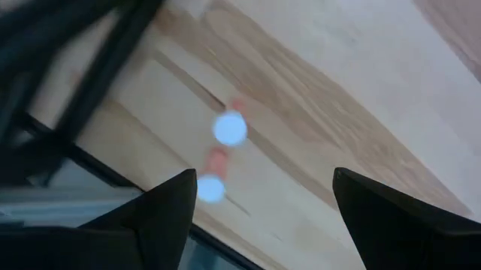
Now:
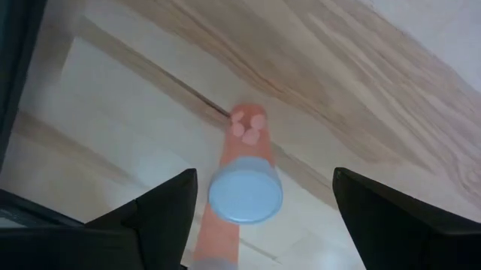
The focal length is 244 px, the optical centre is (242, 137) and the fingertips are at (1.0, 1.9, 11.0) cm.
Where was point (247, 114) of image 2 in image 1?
[235, 104]
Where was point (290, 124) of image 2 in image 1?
[258, 112]
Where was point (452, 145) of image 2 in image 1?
[350, 132]
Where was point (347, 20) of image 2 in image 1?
[285, 59]
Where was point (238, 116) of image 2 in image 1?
[230, 106]
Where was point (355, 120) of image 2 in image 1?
[294, 113]
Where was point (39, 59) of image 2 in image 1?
[128, 68]
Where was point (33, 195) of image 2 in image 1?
[95, 150]
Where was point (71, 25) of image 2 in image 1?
[149, 52]
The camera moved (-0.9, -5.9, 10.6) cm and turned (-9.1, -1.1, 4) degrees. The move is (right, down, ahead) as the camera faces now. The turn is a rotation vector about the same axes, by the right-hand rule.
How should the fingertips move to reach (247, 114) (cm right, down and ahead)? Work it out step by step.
Match in image 1: (235, 104)
Lens distortion: small
With the camera's turn undone = (235, 104) rotated by (9.1, 1.1, -4) degrees = (236, 64)
Shift in y = 64 - 114 = -50 px
Pixels from centre = 64 - 137 = -73 px
Depth = (focal length * move down - pixels from centre * move ahead) / shift = (244 * (-5.9) - (-73) * 10.6) / (-50) = (-1439.6 - (-773.8)) / (-50) = -665.8 / (-50) = 13.3 cm
Right of the camera = (x - centre x) * depth / focal length = (247 - 242) * 13.3 / 244 = 0.3 cm
Down from the camera = (y - centre y) * depth / focal length = (114 - 137) * 13.3 / 244 = -1.3 cm
Offset = (right, down, depth) - fingertips = (0.3, -1.3, 13.3) - (1.0, 1.9, 11.0) = (-0.7, -3.2, 2.3) cm
Would the fingertips close on that exact spot? no
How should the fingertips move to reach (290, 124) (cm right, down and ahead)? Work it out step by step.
Match in image 1: (258, 112)
Lens distortion: small
With the camera's turn undone = (258, 112) rotated by (9.1, 1.1, -4) degrees = (260, 71)
Shift in y = 71 - 124 = -53 px
Pixels from centre = 71 - 137 = -66 px
Depth = (focal length * move down - pixels from centre * move ahead) / shift = (244 * (-5.9) - (-66) * 10.6) / (-53) = (-1439.6 - (-699.6)) / (-53) = -740 / (-53) = 14.0 cm
Right of the camera = (x - centre x) * depth / focal length = (290 - 242) * 14.0 / 244 = 2.8 cm
Down from the camera = (y - centre y) * depth / focal length = (124 - 137) * 14.0 / 244 = -0.7 cm
Offset = (right, down, depth) - fingertips = (2.8, -0.7, 14.0) - (1.0, 1.9, 11.0) = (1.8, -2.6, 3.0) cm
Would the fingertips close on that exact spot? no
